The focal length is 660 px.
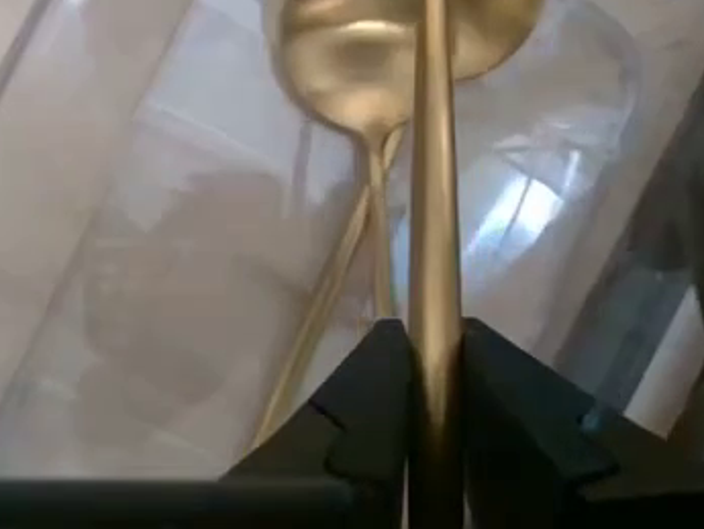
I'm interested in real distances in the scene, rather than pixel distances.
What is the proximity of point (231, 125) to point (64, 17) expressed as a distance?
0.06m

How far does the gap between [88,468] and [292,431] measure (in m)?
0.16

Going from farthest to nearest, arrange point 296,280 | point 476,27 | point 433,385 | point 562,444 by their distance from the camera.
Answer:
point 296,280
point 476,27
point 433,385
point 562,444

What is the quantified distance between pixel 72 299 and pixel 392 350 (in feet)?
0.45

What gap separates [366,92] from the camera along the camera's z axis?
18.1 cm

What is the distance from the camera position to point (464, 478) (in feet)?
0.30

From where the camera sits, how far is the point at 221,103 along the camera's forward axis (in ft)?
0.65

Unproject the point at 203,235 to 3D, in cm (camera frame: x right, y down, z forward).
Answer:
(-4.5, -0.9, 20.1)

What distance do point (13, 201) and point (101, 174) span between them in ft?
0.08

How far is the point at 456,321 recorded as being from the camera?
9.7cm

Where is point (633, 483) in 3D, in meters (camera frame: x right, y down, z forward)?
(0.024, 0.019, 0.058)

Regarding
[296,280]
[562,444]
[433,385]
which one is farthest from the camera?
[296,280]

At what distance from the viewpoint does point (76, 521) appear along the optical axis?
0.117 ft

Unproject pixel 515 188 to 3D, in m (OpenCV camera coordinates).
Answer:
(0.054, -0.025, 0.215)

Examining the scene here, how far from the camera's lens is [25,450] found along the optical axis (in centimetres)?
20.0

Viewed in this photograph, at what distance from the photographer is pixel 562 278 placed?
0.22 metres

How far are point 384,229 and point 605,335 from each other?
8.6 cm

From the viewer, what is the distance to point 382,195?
20.2 cm

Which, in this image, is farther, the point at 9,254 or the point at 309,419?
the point at 9,254

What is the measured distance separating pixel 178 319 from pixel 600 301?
139 millimetres

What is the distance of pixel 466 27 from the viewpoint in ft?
0.60

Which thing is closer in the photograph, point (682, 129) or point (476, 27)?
point (476, 27)

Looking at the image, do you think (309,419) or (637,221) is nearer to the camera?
(309,419)
